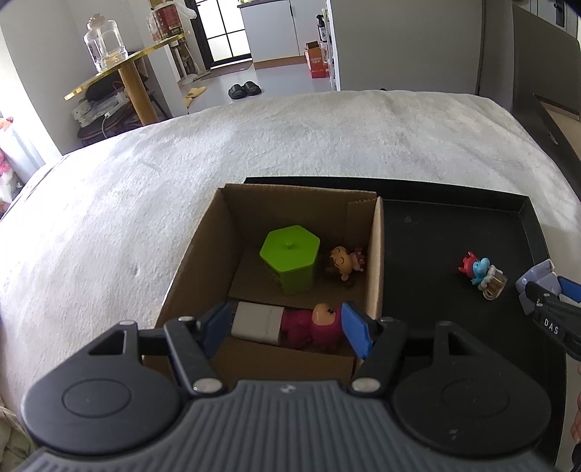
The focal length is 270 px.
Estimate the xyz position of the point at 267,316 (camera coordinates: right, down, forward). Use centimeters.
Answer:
(-1.8, 7.2, 24.8)

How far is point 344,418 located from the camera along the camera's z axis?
4.8cm

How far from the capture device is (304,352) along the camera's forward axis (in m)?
0.232

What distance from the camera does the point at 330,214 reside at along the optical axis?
251mm

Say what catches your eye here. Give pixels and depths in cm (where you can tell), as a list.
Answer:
- gold round table (137,94): 85.2 cm
- green hexagonal container (291,258): 24.3 cm
- small doll (343,263): 25.4 cm
- cardboard box (203,247): 23.6 cm
- glass jar (104,42)
- white fuzzy blanket (291,138): 50.5 cm

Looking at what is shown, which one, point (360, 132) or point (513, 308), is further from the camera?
point (360, 132)

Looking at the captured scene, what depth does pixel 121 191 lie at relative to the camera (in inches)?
19.92

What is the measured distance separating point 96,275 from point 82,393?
1.328ft

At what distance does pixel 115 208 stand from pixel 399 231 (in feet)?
1.688

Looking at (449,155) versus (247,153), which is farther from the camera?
(247,153)

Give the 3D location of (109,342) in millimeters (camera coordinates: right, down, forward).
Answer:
(-63, 36, 76)

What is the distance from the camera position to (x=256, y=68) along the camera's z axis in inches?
95.01

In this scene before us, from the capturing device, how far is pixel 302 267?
0.236m

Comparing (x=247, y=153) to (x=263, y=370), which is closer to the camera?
(x=263, y=370)

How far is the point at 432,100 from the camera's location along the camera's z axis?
1.734 feet

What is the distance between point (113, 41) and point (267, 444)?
1030mm

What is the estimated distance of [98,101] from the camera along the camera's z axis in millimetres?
1187

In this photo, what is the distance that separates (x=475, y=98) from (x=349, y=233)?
0.629 meters
